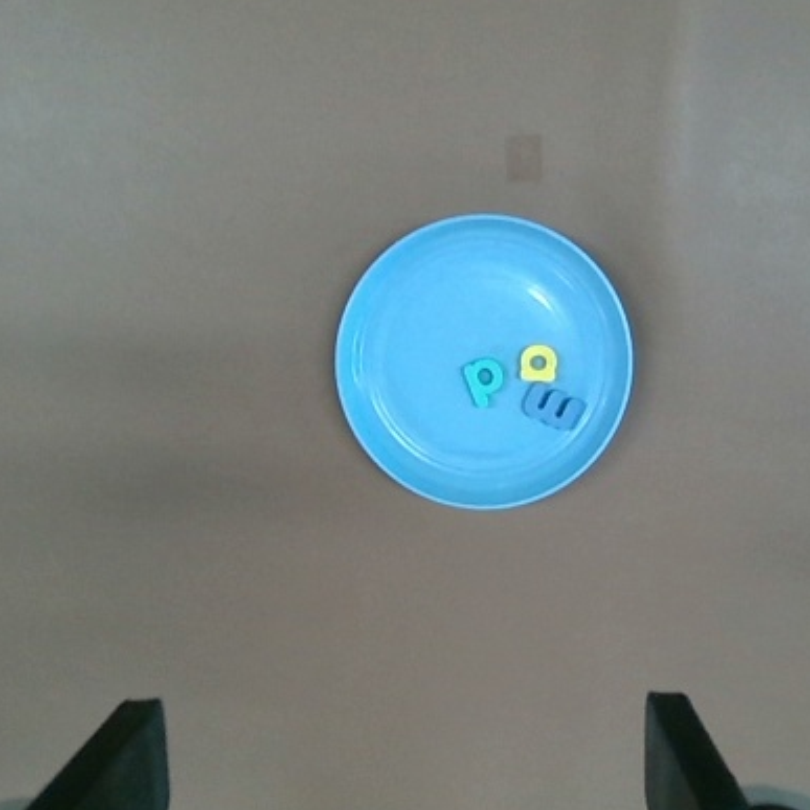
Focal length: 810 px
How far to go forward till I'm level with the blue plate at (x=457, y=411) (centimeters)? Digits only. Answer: 40.5
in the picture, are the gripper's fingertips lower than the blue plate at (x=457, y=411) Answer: yes
